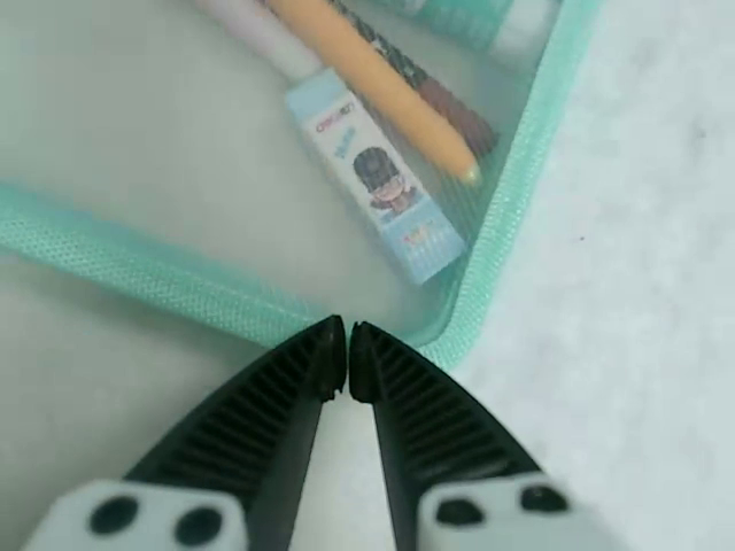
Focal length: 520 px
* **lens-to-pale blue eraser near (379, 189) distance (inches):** 5.7
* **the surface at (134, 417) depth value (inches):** 5.7
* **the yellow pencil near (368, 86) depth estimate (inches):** 6.0
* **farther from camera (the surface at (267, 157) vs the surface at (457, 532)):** surface at (267, 157)
